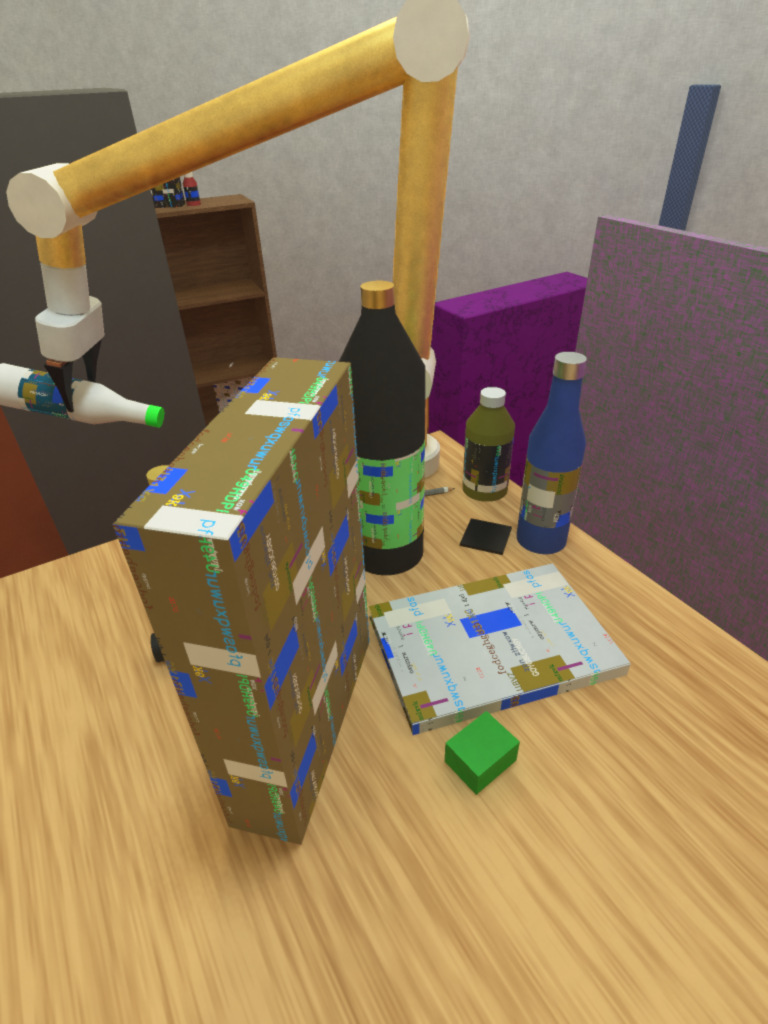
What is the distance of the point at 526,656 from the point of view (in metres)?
0.569

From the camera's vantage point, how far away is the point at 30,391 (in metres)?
0.850

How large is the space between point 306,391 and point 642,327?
709 millimetres

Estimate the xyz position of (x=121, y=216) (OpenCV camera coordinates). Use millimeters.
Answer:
(-625, -704, 1434)

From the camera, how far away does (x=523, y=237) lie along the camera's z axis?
2.618 metres

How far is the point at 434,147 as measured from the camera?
0.612 m

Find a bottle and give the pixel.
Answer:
[488, 448]

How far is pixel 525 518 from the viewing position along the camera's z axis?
0.697m

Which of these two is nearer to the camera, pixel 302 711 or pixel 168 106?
pixel 302 711

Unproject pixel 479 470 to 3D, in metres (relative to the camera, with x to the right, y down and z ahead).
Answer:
(0.122, -0.053, 0.771)

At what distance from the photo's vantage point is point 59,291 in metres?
0.757

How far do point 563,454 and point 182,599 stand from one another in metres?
0.443

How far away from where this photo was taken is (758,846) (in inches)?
17.48

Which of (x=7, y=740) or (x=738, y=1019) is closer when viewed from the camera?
(x=738, y=1019)

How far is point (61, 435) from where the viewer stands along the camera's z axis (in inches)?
63.64

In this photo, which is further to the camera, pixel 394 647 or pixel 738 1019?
pixel 394 647

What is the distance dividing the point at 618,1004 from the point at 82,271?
893mm

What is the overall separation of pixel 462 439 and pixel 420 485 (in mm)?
1450
